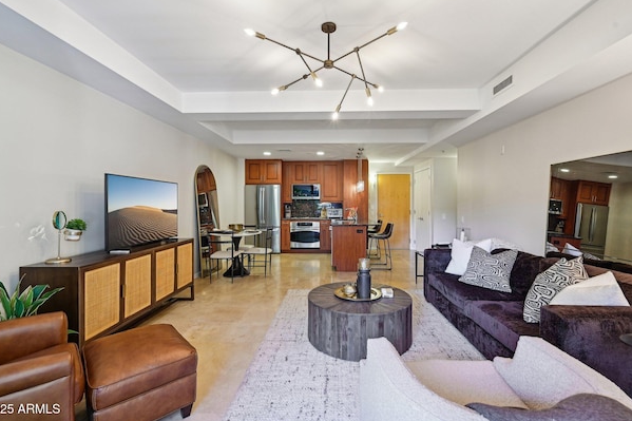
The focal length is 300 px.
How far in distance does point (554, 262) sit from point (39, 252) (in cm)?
444

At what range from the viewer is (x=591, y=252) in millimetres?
2671

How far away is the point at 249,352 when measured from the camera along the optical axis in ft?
8.75

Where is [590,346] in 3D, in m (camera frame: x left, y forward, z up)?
(-1.57, 1.70, -0.77)

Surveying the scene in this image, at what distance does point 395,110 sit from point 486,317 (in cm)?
255

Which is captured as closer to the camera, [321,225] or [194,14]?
[194,14]

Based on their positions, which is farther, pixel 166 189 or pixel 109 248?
pixel 166 189

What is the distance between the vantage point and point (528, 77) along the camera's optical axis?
277cm

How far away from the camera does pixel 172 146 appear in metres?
4.54

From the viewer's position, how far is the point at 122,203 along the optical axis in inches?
120

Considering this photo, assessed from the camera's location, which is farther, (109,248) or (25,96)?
(109,248)

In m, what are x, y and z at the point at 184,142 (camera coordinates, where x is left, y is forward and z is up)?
(2.13, 4.90, 1.10)

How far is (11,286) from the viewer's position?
7.63 ft

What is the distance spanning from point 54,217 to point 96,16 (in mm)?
1622

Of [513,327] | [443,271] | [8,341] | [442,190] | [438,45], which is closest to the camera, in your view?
[8,341]

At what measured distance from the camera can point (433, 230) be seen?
23.4ft

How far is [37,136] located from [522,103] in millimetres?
4518

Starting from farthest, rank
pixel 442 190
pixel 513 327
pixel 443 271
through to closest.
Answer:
pixel 442 190, pixel 443 271, pixel 513 327

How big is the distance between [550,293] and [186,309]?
12.2 ft

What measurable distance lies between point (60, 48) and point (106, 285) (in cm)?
187

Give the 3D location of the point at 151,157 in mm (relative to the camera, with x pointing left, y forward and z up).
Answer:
(2174, 4016, 701)

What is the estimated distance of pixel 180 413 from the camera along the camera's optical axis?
6.27ft

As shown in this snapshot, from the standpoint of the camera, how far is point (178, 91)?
12.3ft
